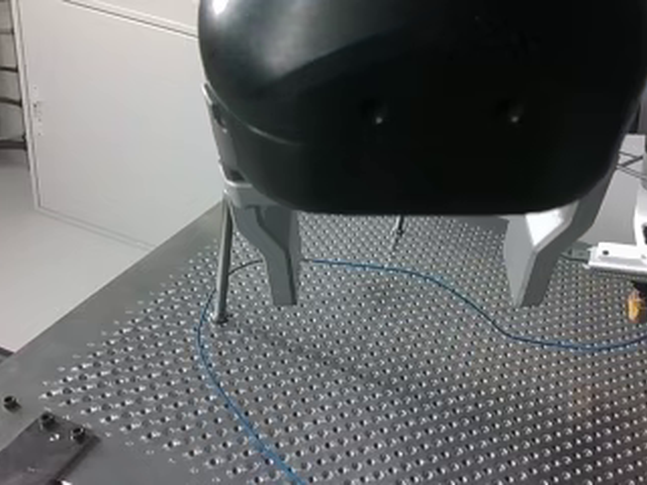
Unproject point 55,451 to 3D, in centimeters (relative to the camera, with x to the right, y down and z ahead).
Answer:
(-21.1, 16.6, 49.6)

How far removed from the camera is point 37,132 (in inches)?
75.62

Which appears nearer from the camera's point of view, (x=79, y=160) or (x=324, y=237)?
(x=324, y=237)

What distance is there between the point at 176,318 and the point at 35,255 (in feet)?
4.51

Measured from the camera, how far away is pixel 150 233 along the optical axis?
1.94 metres

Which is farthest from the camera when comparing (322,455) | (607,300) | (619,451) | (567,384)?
(607,300)

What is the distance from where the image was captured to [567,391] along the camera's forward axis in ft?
2.15

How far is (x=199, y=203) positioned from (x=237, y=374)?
4.151 feet

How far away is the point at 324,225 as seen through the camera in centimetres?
89.6

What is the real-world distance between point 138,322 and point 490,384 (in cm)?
37.8

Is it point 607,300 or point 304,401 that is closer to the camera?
point 304,401

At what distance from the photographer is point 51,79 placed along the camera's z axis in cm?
181.2

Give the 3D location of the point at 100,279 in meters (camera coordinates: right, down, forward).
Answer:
(-0.639, 0.108, 1.808)

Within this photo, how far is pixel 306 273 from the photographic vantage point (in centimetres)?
77.9

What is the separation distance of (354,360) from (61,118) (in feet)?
5.01

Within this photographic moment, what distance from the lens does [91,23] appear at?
5.483 feet

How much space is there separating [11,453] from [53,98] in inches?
61.47

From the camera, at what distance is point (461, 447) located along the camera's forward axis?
565 mm

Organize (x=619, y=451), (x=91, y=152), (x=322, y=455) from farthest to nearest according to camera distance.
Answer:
1. (x=91, y=152)
2. (x=619, y=451)
3. (x=322, y=455)

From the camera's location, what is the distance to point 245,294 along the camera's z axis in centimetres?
72.3

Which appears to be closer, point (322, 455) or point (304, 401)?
point (322, 455)

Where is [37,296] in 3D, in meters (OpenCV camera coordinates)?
(-0.766, 0.145, 1.703)

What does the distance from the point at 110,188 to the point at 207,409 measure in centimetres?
149.3
